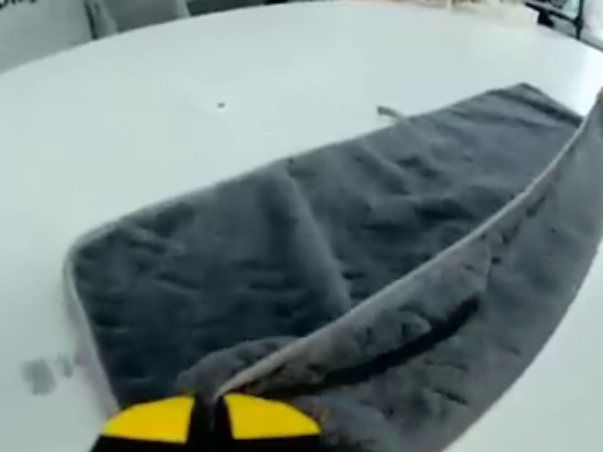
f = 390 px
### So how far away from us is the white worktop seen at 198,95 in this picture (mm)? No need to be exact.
432 millimetres

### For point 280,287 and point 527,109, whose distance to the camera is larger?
Point 527,109

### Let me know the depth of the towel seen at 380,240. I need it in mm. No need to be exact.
243 millimetres

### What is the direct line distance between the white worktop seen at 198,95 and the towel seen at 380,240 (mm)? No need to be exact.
306 millimetres

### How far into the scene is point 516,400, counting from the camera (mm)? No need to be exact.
168 millimetres

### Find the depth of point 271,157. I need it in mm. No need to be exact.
325 millimetres

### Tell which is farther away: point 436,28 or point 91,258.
Point 436,28

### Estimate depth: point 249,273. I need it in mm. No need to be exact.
216 millimetres

